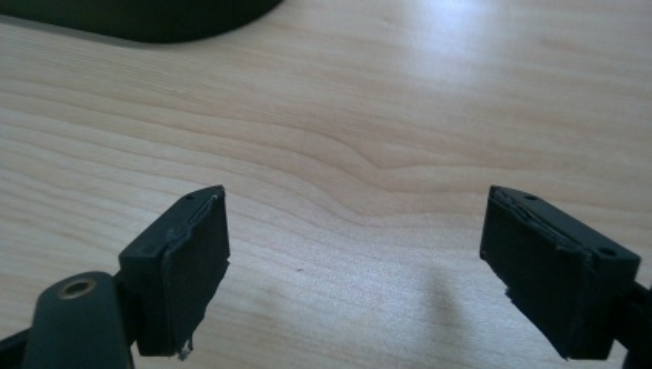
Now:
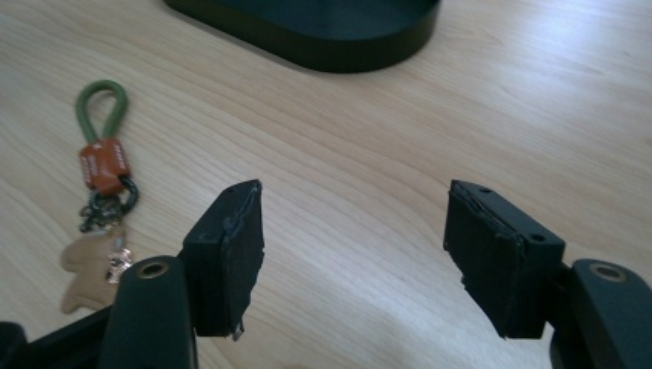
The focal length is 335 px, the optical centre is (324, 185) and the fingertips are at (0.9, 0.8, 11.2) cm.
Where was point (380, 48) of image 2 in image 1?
[243, 1]
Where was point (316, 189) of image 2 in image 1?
[173, 184]
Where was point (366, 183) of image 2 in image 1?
[239, 160]
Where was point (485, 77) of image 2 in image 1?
[362, 12]
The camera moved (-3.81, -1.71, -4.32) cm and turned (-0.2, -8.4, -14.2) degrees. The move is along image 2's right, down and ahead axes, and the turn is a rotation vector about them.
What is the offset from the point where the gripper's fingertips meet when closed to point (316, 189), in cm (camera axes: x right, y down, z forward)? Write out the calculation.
Same point in image 1: (173, 184)
Lens distortion: small
Without the rotation = (173, 184) rotated by (0.2, 8.4, 14.2) degrees = (233, 154)
Parallax in x = 233 - 316 = -83 px
Pixels from centre = 233 - 324 = -91 px
Depth = (focal length * move right - pixels from centre * move ahead) / parallax = (335 * (-3.81) - (-91) * (-4.32)) / (-83) = (-1276.35 - 393.12) / (-83) = -1669.47 / (-83) = 20.1 cm
Right of the camera = (x - centre x) * depth / focal length = (316 - 324) * 20.1 / 335 = -0.5 cm
Down from the camera = (y - centre y) * depth / focal length = (189 - 185) * 20.1 / 335 = 0.2 cm
From the fingertips = (right, down, depth) - fingertips = (-0.5, 0.2, 20.1) - (0.9, 0.8, 11.2) = (-1.4, -0.6, 8.9) cm
Between the fingers? no
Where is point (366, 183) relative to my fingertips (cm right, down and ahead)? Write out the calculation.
Same point in image 1: (239, 160)
Lens distortion: small
Without the rotation = (239, 160) rotated by (0.2, 8.4, 14.2) degrees = (298, 146)
Parallax in x = 298 - 366 = -68 px
Pixels from centre = 298 - 324 = -26 px
Depth = (focal length * move right - pixels from centre * move ahead) / parallax = (335 * (-3.81) - (-26) * (-4.32)) / (-68) = (-1276.35 - 112.32) / (-68) = -1388.67 / (-68) = 20.4 cm
Right of the camera = (x - centre x) * depth / focal length = (366 - 324) * 20.4 / 335 = 2.6 cm
Down from the camera = (y - centre y) * depth / focal length = (183 - 185) * 20.4 / 335 = -0.1 cm
From the fingertips = (right, down, depth) - fingertips = (2.6, -0.1, 20.4) - (0.9, 0.8, 11.2) = (1.7, -0.9, 9.2) cm
Between the fingers? no
